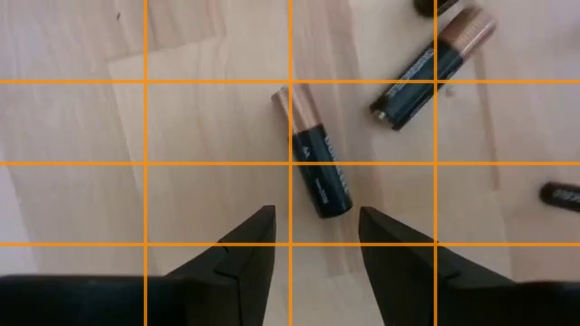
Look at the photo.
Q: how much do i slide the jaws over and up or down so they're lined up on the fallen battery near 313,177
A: left: 3 millimeters, up: 15 millimeters
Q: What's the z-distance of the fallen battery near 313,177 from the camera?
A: 104 millimeters
